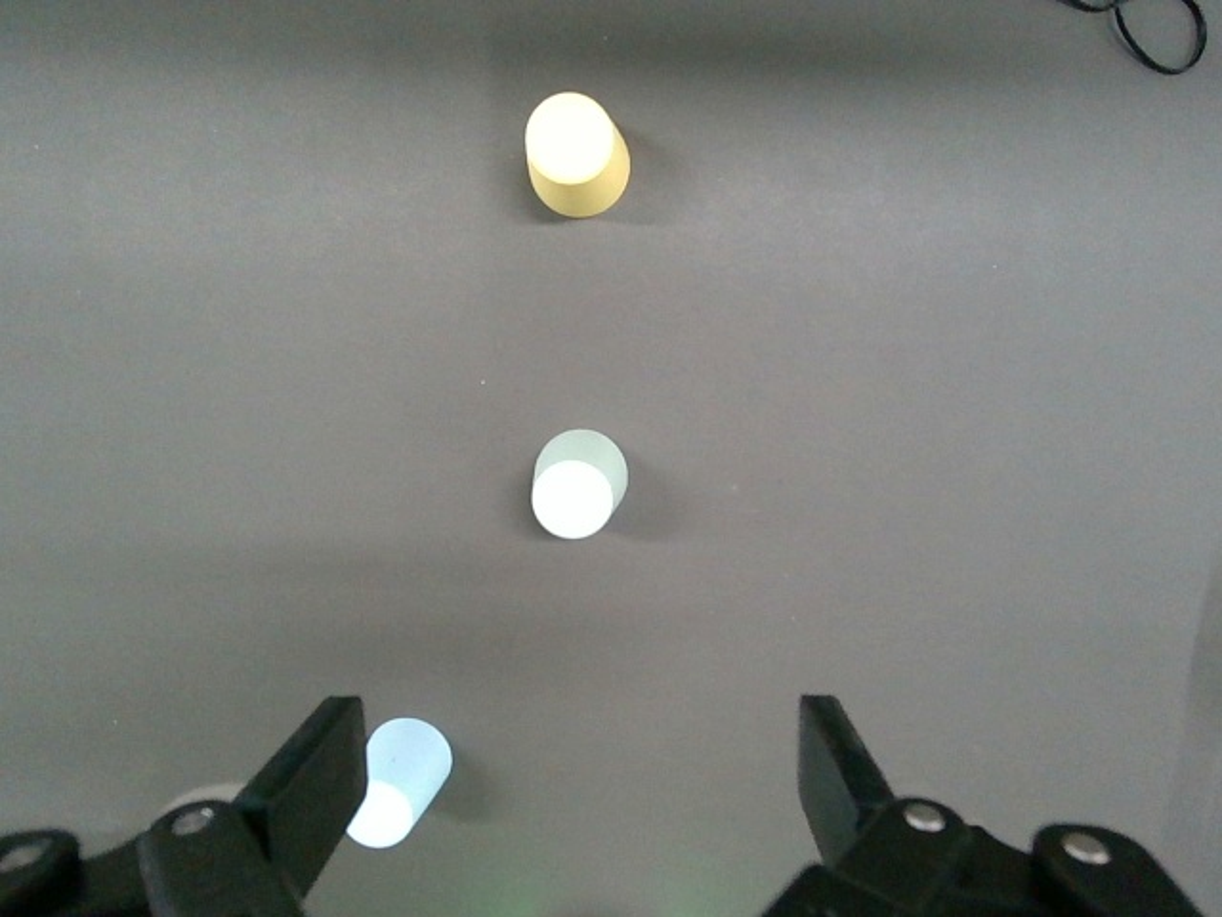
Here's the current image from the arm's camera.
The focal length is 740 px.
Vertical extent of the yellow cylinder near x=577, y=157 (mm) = 92
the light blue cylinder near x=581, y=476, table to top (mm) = 88
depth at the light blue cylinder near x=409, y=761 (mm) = 591
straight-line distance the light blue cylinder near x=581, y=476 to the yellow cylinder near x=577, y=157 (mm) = 207
